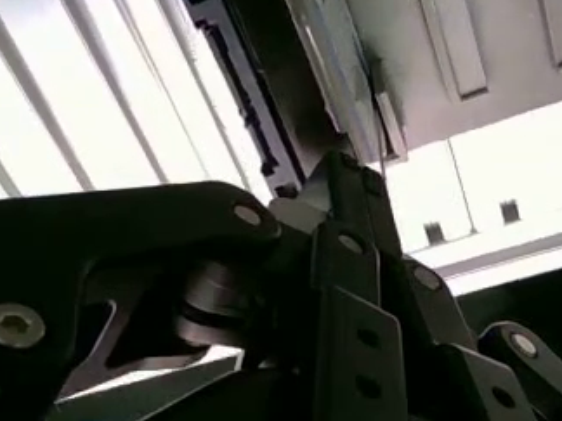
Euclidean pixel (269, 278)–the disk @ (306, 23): 6.9 centimeters
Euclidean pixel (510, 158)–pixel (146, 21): 18.4 centimeters
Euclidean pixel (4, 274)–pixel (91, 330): 2.0 centimeters
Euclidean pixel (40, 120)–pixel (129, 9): 7.4 centimeters
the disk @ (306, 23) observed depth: 15.6 centimeters
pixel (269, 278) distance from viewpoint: 11.2 centimeters
